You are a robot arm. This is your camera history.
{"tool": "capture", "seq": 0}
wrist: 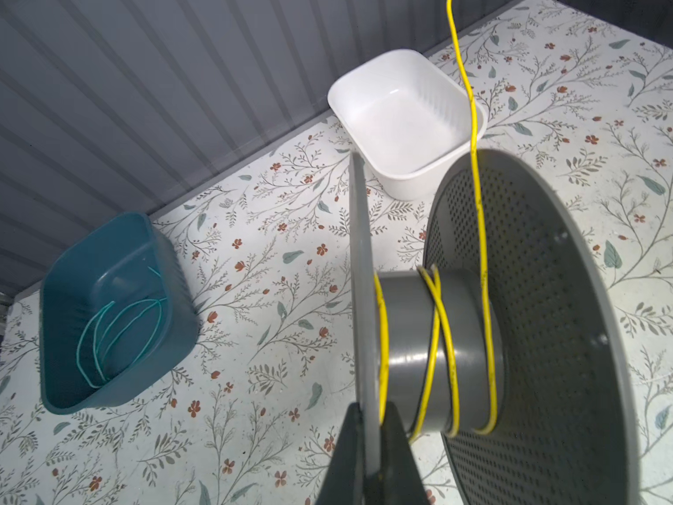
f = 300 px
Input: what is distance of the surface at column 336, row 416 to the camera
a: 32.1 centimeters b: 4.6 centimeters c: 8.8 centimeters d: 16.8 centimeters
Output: a
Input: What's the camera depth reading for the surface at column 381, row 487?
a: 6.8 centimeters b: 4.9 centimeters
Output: a
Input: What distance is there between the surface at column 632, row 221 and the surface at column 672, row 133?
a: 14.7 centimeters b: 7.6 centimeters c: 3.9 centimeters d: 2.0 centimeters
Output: a
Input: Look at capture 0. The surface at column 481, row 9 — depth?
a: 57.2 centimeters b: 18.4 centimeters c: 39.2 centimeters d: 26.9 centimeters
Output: a
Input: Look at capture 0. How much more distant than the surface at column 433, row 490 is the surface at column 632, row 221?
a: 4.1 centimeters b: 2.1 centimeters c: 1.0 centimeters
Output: a
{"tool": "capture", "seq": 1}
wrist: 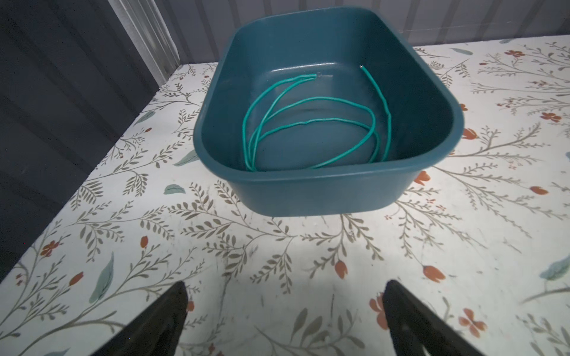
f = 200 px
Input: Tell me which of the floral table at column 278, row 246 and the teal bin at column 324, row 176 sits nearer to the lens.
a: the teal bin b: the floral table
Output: a
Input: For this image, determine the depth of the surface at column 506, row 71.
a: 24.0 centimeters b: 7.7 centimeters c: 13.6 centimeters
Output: a
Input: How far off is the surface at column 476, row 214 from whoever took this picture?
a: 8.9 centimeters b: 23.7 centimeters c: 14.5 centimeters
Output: c
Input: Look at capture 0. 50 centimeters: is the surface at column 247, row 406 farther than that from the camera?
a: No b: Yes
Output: a
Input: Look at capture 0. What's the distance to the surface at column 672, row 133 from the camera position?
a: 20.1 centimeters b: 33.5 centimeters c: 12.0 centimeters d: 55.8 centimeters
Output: b
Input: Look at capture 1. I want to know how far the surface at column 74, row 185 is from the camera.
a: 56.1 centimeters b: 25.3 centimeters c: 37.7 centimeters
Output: b
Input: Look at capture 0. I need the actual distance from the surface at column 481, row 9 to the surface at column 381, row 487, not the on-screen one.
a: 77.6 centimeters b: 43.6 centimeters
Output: a
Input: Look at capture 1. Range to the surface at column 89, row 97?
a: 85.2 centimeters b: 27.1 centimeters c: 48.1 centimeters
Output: b
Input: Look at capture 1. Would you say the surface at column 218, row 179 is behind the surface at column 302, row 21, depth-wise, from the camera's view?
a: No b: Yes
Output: a
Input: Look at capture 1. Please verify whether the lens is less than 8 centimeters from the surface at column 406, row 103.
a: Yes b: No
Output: b
